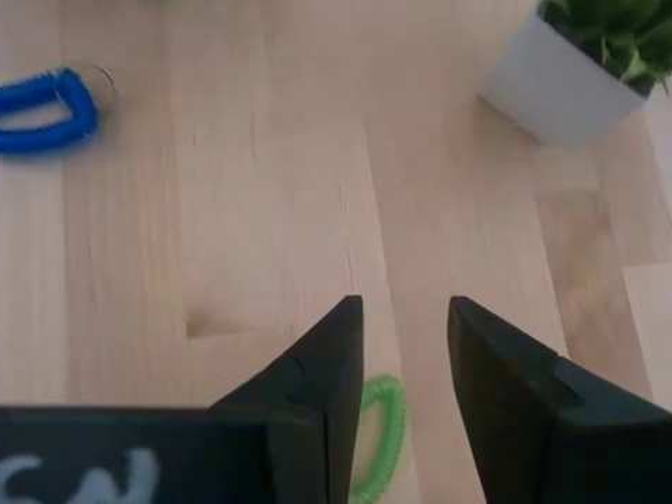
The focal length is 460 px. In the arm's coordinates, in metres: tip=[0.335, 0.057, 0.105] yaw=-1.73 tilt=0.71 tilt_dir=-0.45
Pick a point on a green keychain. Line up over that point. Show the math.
Green keychain: pixel (378, 434)
Going straight down, the gripper lands at: (329, 362)
Gap right in the picture ≈ 0.024 m
Gap up in the picture ≈ -0.032 m
Picture right, in the arm's axes = (cos(yaw), sin(yaw)) = (cos(-1.73), sin(-1.73)) = (-0.159, -0.987)
Picture up, in the arm's axes = (-sin(yaw), cos(yaw)) = (0.987, -0.159)
Move = gap right × picture right + gap up × picture up = 0.024 × (-0.159, -0.987) + (-0.032) × (0.987, -0.159) = (-0.035, -0.019) m
Goal = tip + move = (0.335, 0.057) + (-0.035, -0.019) = (0.300, 0.038) m
Length of the move = √((-0.035)² + (-0.019)²) = 0.040 m
Already lined up (within 0.02 m)? 0.040 ≥ 0.02, so no
